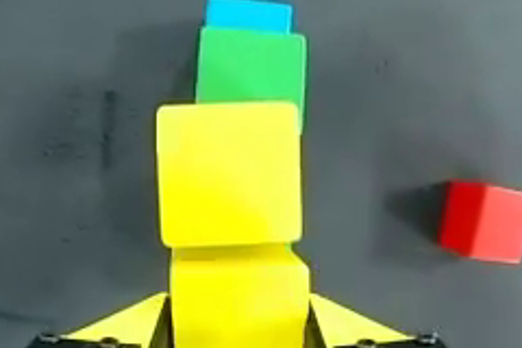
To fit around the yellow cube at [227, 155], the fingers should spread 30 mm.
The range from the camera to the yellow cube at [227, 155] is 97 mm.
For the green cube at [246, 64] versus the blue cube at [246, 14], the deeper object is the blue cube.
